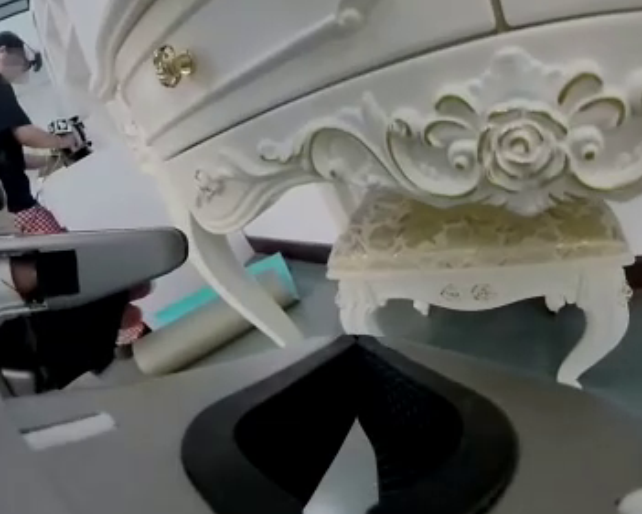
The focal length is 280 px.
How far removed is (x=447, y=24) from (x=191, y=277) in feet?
4.050

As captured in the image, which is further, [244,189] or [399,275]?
[399,275]

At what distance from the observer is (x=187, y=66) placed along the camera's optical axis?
16.6cm

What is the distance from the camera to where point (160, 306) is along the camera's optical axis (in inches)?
42.89

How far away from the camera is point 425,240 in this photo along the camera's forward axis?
0.289 m

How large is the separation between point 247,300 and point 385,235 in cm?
30.4

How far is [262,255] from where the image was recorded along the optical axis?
4.386ft

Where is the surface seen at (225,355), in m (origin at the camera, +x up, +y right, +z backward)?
(-0.336, -0.319, -0.928)

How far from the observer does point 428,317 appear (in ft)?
2.257

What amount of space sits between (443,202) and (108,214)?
116.9cm

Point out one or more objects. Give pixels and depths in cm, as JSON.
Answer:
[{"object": "pale gold brocade seat", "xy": [480, 236], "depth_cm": 25.5}]

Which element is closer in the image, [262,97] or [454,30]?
[454,30]

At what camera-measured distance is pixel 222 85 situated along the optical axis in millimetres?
168

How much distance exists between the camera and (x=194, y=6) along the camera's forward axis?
134 mm

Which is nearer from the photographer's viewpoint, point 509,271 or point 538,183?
point 538,183

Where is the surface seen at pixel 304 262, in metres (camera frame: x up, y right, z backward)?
(-0.023, -0.066, -1.122)

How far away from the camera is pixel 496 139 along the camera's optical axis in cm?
9.8

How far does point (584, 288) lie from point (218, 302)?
1.001 metres
